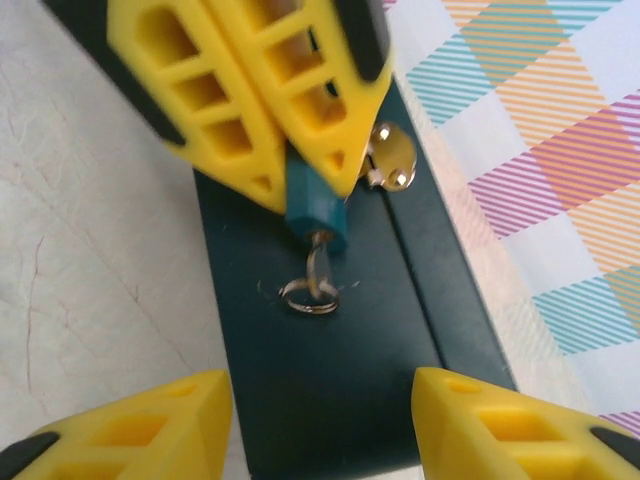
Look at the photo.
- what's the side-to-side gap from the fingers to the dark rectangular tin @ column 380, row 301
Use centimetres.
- Right 1.6 cm
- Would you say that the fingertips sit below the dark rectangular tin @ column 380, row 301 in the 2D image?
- Yes
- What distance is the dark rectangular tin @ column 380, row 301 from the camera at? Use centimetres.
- Around 10.7 cm
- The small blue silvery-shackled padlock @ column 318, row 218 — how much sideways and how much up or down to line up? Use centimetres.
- Left 0.1 cm, up 3.6 cm
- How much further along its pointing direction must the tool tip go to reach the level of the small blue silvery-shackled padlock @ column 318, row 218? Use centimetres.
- Around 1.9 cm
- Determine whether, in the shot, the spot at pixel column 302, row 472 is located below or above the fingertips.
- Below
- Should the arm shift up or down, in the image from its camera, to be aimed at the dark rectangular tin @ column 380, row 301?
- Up
